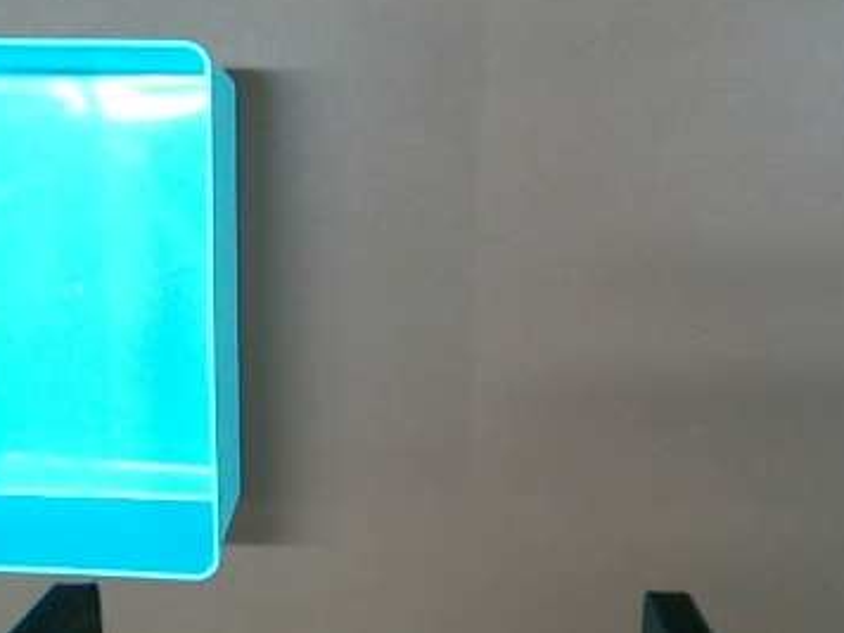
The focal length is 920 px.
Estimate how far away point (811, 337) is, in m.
0.628
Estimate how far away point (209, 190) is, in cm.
53.0
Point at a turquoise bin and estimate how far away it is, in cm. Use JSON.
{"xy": [22, 197], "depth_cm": 62.3}
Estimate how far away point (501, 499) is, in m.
0.650
